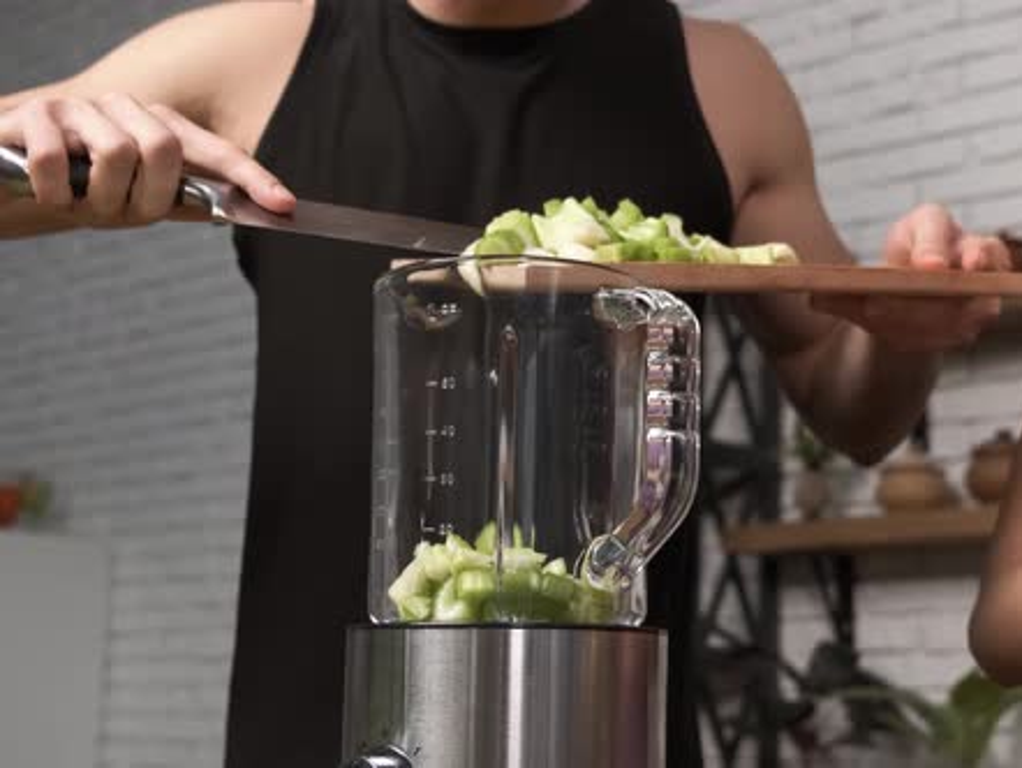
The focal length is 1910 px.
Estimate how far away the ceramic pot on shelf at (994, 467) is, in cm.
379.9
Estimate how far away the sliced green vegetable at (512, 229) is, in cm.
126.7
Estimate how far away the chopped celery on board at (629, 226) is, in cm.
128.2
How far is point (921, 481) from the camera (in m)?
3.955
